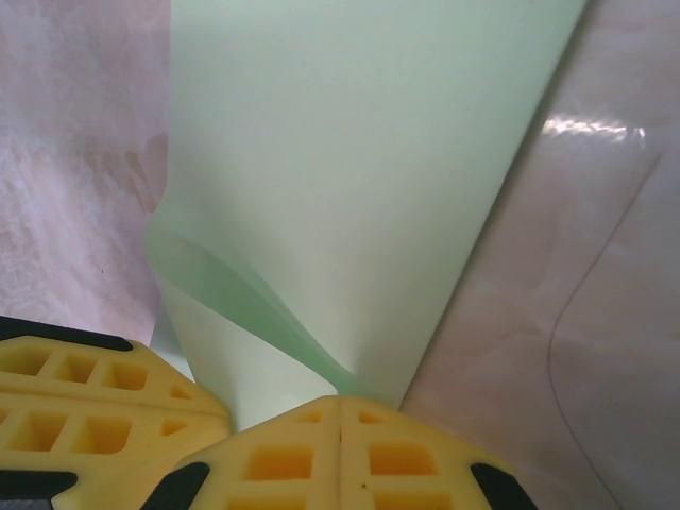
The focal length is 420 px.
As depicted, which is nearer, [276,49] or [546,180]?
[546,180]

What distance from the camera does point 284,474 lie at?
2.84 inches

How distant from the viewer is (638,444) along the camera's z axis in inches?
2.49

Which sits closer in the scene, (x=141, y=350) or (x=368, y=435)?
(x=368, y=435)

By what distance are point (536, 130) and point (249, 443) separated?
67mm

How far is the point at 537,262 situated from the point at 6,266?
369 mm

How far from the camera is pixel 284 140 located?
9.3 centimetres

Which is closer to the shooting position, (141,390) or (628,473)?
(628,473)

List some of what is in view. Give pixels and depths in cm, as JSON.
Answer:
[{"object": "sheet", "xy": [351, 159], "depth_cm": 8.3}]

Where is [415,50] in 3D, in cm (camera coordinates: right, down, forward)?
(1.2, -3.5, 6.9)

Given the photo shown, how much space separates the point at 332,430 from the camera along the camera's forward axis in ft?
0.24

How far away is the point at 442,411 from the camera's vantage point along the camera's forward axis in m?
0.09

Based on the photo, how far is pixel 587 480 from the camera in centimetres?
7.0

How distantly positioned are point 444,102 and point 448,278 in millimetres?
30

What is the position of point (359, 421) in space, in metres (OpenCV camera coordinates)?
(0.004, 0.030, 0.078)

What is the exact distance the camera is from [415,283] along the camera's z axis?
8.1cm

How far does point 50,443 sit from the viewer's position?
91 mm
